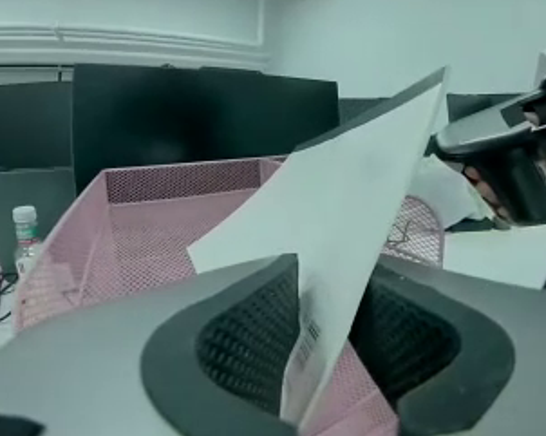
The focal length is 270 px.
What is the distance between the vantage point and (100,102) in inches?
14.17

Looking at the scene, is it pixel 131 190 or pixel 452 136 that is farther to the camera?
pixel 131 190

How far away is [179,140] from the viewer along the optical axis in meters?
0.428

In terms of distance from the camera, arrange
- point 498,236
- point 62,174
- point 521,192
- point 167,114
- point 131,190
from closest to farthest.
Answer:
1. point 521,192
2. point 131,190
3. point 167,114
4. point 62,174
5. point 498,236

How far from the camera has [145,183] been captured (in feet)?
1.163

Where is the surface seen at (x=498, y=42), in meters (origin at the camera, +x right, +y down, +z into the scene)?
(1.465, -1.038, 1.143)

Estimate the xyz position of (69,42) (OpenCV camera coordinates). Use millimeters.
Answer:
(-2176, -1574, 2120)

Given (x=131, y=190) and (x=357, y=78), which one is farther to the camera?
(x=357, y=78)

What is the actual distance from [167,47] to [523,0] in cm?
336.8

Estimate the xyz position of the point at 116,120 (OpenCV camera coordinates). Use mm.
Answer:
(-243, -133, 378)

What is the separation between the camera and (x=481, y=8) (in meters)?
1.118

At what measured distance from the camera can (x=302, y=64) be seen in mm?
2816

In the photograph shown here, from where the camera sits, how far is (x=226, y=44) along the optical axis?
2.810 meters

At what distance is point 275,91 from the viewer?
0.484 meters

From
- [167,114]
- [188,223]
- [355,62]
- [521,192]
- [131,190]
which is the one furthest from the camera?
[355,62]

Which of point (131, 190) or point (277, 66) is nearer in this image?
point (131, 190)

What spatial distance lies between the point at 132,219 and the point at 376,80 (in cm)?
239.0

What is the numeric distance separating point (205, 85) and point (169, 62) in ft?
9.959

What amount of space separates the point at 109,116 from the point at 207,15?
3.155m

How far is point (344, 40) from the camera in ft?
7.287

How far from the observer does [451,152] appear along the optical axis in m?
0.184

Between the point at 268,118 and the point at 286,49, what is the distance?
3120 mm

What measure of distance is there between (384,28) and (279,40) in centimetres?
168.5
